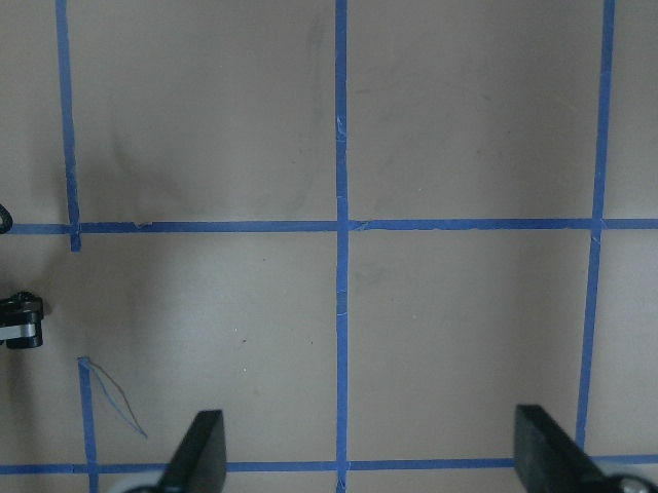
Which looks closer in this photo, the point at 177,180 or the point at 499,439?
the point at 177,180

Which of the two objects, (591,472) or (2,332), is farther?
(2,332)

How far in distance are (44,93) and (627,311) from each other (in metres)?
0.575

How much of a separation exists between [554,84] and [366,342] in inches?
11.48

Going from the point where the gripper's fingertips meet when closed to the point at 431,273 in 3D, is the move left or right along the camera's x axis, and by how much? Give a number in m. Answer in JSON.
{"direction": "right", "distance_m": 0.082}

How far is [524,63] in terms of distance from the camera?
16.75 inches

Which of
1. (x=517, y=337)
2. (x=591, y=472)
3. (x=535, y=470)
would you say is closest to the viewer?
(x=591, y=472)

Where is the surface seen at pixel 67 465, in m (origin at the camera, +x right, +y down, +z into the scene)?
(-0.260, 0.216, 0.469)

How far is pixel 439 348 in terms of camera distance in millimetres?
460

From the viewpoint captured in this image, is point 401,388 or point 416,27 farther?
point 401,388

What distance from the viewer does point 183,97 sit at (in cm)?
42.4

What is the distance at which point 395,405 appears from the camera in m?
0.467

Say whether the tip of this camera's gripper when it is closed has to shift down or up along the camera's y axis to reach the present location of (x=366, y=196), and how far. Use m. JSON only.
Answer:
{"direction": "up", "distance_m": 0.104}

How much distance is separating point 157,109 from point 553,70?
1.164 feet

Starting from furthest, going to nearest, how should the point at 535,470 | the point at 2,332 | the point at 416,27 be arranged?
the point at 416,27
the point at 2,332
the point at 535,470

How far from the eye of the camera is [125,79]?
1.381ft

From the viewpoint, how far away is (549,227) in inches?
17.56

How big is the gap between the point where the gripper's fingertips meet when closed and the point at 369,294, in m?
0.293

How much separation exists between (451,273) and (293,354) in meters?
0.169

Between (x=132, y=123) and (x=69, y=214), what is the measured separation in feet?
0.332

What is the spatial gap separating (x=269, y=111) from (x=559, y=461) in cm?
37.3

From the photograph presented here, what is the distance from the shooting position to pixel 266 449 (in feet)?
1.544

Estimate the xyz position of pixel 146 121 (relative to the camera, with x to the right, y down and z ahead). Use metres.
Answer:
(-0.165, -0.112, 0.426)

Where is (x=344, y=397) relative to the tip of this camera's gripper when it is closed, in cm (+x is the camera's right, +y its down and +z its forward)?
(0.2, 9.0, 30.5)

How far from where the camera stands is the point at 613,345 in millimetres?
463

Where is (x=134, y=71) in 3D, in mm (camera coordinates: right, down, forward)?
(-173, -154, 420)

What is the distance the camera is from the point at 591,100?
431mm
